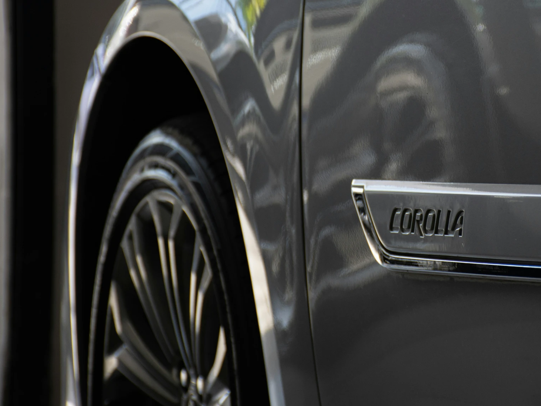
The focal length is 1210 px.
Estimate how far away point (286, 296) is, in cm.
130.2
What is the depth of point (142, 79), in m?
1.772
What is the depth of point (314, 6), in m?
1.273
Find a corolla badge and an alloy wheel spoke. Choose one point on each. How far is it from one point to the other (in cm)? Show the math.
Corolla badge: at (426, 221), depth ≈ 115.2 cm
Alloy wheel spoke: at (149, 286), depth ≈ 163.3 cm
Offset across the image ≈ 38.6 cm
Depth offset = 163.3 - 115.2 = 48.1 cm
Straight-line distance = √(offset across the image² + depth offset²) = √(38.6² + 48.1²) = 61.7 cm
